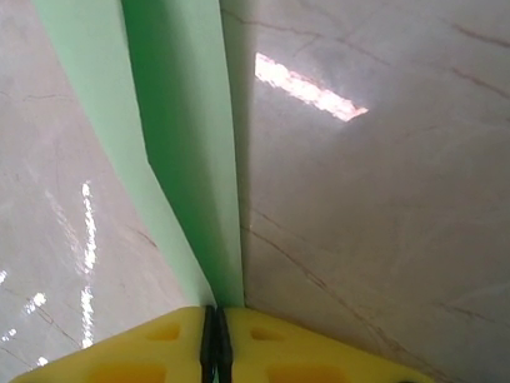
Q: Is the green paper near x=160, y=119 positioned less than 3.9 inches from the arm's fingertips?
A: Yes
